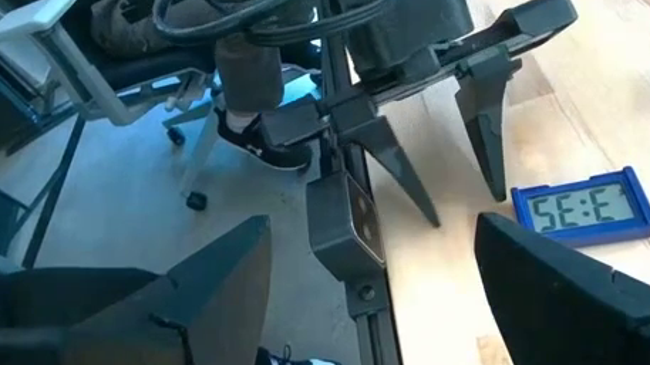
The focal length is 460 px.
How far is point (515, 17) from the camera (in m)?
0.251
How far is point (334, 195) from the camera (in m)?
0.249
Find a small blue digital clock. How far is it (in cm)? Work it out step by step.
Location: (593, 210)
Opposite edges: (579, 182), (592, 244)
Apparent size = √((592 − 579)² + (244 − 182)²) = 63 px
Real size ≈ 3.4 cm
Depth = focal length × real size / apparent size = 460 × 3.4 / 63 = 24.8 cm
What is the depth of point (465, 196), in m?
0.281
